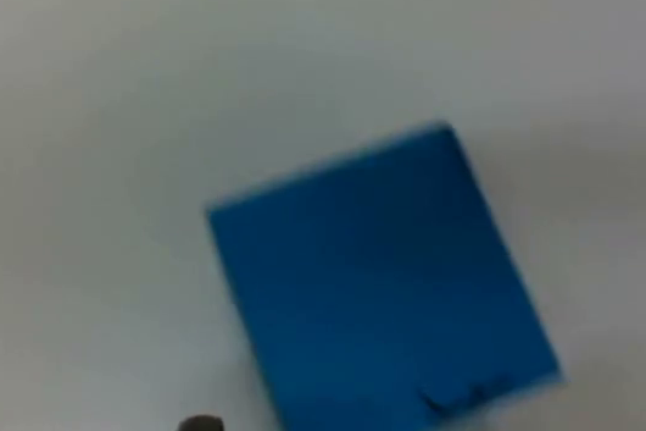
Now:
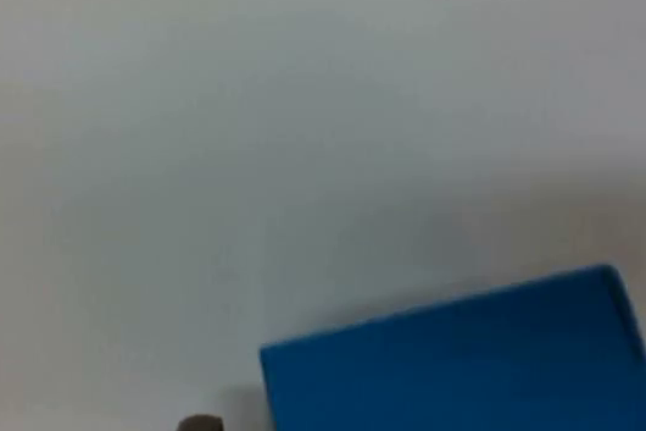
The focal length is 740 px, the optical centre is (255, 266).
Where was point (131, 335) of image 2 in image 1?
[87, 226]
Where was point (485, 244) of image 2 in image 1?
[363, 125]
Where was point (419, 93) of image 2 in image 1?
[301, 8]
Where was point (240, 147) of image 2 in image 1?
[159, 66]
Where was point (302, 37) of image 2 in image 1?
out of view
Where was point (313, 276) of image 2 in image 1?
[230, 164]
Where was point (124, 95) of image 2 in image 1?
[57, 32]
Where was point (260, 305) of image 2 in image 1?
[190, 192]
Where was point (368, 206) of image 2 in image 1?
[269, 104]
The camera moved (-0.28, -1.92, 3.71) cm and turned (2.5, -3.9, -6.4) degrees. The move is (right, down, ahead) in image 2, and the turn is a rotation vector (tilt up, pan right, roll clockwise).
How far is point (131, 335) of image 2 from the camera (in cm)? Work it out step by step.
Same point in image 1: (87, 226)
Lens distortion: small
With the camera's turn undone = (87, 226) rotated by (-2.5, 3.9, 6.4) degrees = (143, 243)
Shift in y = 243 - 335 = -92 px
Pixels from centre = 243 - 266 = -23 px
Depth = (focal length * move down - pixels from centre * move ahead) / shift = (740 * (-1.92) - (-23) * 3.71) / (-92) = (-1420.8 - (-85.33)) / (-92) = -1335.47 / (-92) = 14.5 cm
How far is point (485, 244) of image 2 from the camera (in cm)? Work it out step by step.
Same point in image 1: (363, 125)
Lens distortion: small
With the camera's turn undone = (363, 125) rotated by (-2.5, 3.9, 6.4) degrees = (427, 172)
Shift in y = 172 - 244 = -72 px
Pixels from centre = 172 - 266 = -94 px
Depth = (focal length * move down - pixels from centre * move ahead) / shift = (740 * (-1.92) - (-94) * 3.71) / (-72) = (-1420.8 - (-348.74)) / (-72) = -1072.06 / (-72) = 14.9 cm
